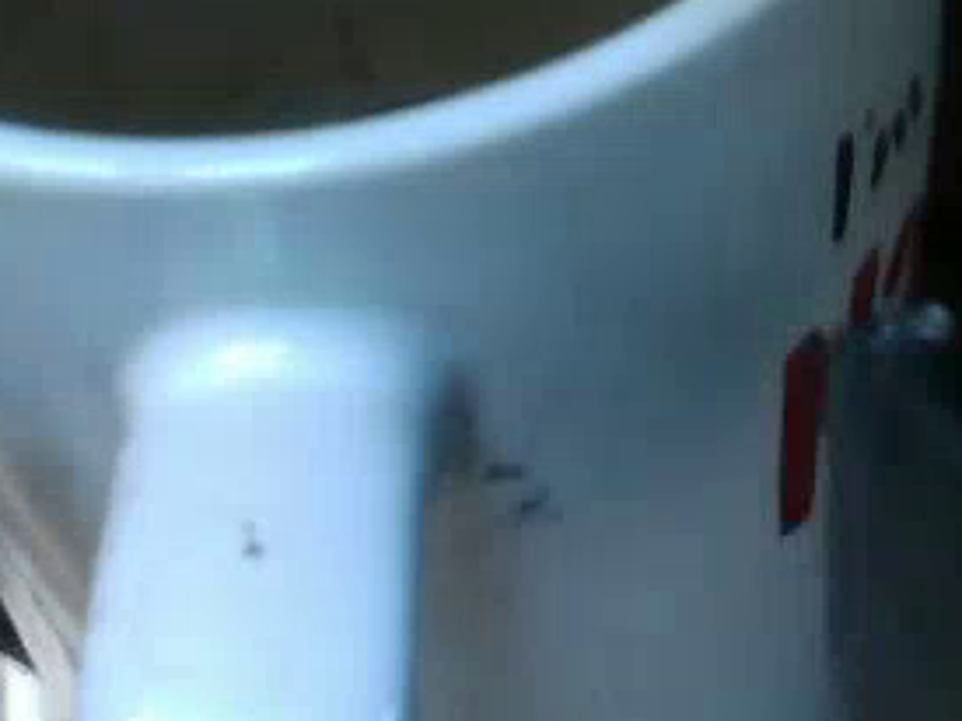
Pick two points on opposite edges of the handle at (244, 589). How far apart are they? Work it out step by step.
Real span ≈ 1.6 cm
Endpoints: (95, 581), (417, 600)
Span in the image = sqrt((417 - 95)^2 + (600 - 581)^2) = 323 px
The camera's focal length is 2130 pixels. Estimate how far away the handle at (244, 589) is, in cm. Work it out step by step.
Depth = focal length * real span / span in the image = 2130 * 1.6 / 323 = 10.6 cm
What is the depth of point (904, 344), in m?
0.110
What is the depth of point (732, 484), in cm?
14.3
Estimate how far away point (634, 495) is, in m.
0.136
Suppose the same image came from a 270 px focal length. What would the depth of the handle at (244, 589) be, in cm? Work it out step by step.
Depth = focal length * real span / span in the image = 270 * 1.6 / 323 = 1.3 cm
